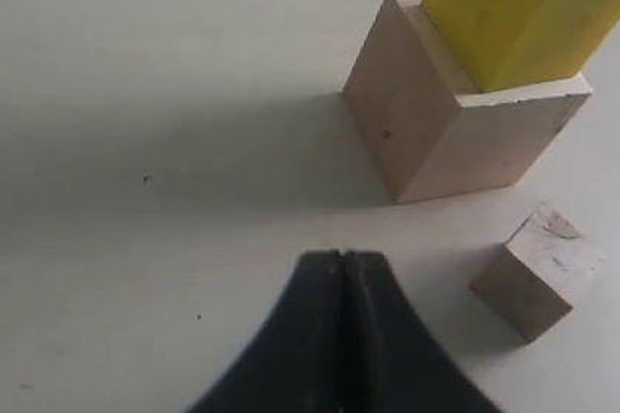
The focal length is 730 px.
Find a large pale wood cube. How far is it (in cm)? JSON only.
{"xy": [441, 137], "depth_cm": 33.6}
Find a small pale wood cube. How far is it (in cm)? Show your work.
Location: (541, 275)
Endpoints: (502, 316), (578, 232)
Size in pixels = sqrt((578 - 502)**2 + (316 - 232)**2) = 113 px
Real size ~ 5.4 cm
Distance from the camera = focal length * real size / size in pixels = 730 * 5.4 / 113 = 34.9 cm
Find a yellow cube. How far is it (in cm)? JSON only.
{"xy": [514, 32], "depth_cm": 30.6}
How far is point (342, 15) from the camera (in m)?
0.459
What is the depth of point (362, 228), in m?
0.360
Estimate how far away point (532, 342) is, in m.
0.349
